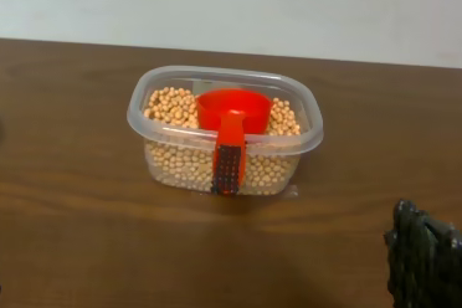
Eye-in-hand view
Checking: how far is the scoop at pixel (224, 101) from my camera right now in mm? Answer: 363 mm
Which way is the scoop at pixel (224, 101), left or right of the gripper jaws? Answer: right
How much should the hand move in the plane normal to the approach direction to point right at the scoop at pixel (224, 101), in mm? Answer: right by 40 mm, down by 70 mm
